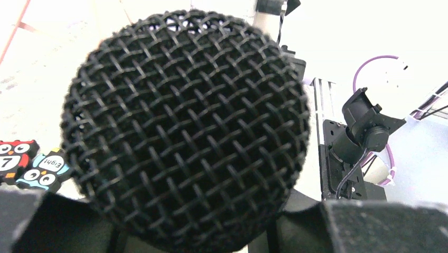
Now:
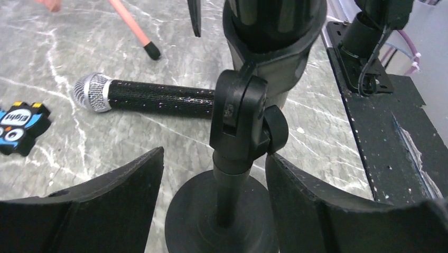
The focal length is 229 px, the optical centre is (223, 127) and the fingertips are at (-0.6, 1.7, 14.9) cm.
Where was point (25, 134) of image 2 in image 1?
[55, 180]
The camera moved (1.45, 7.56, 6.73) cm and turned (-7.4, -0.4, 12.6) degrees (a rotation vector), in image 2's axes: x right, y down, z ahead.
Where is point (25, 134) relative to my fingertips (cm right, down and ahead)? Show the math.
Match in image 1: (55, 180)
Lens distortion: small
With the camera's turn undone = (55, 180) rotated by (7.4, 0.4, -12.6) degrees = (74, 183)
Disparity in x = 74 − 25 = 49 px
Pixels from centre = 74 − 223 = -149 px
Depth = (focal length × move right − pixels from centre × move ahead) ÷ disparity = (229 × 1.45 − (-149) × 6.73) ÷ 49 = (332.05 − (-1002.77)) ÷ 49 = 1334.82 ÷ 49 = 27.2 cm
Right of the camera ≈ -23.9 cm
Down from the camera ≈ 0.8 cm
Offset = (right, down, depth) − fingertips = (-23.9, 0.8, 27.2) − (-0.6, 1.7, 14.9) = (-23.3, -0.9, 12.3) cm
Between the fingers? no
